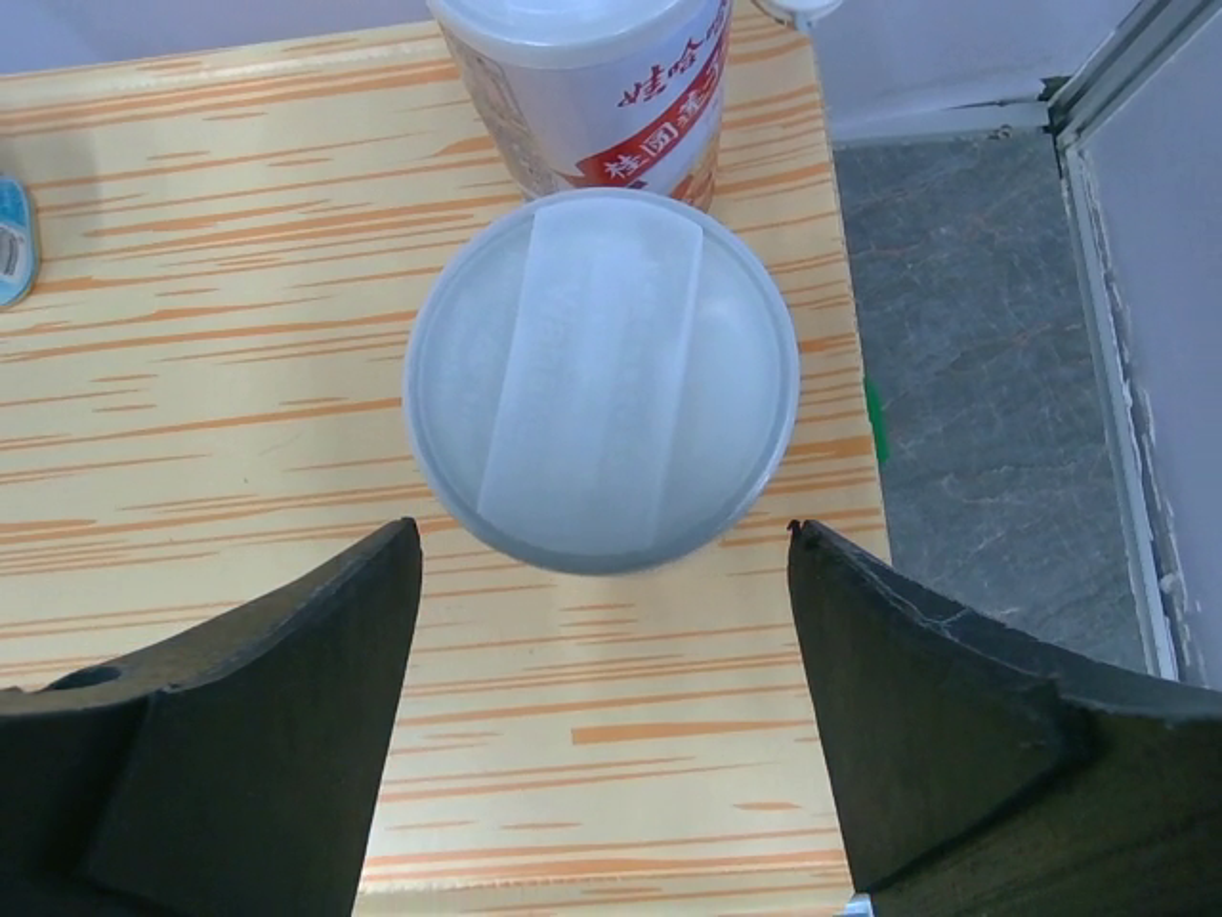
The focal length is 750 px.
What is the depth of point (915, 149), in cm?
59.3
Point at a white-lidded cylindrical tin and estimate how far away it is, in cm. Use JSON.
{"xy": [596, 94], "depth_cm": 14.9}
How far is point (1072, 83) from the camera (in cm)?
58.9
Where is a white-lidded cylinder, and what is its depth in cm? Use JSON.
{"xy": [600, 381], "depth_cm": 12.1}
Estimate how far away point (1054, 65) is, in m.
0.574
